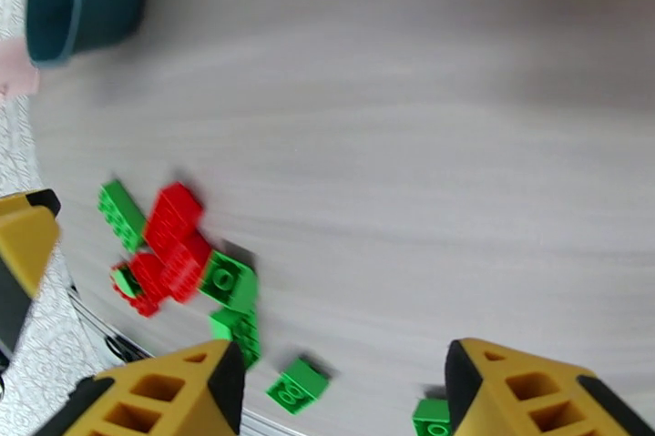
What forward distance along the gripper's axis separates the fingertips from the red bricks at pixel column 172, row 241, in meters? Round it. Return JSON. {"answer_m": 0.15}
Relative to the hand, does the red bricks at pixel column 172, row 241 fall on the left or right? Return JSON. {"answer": "left"}
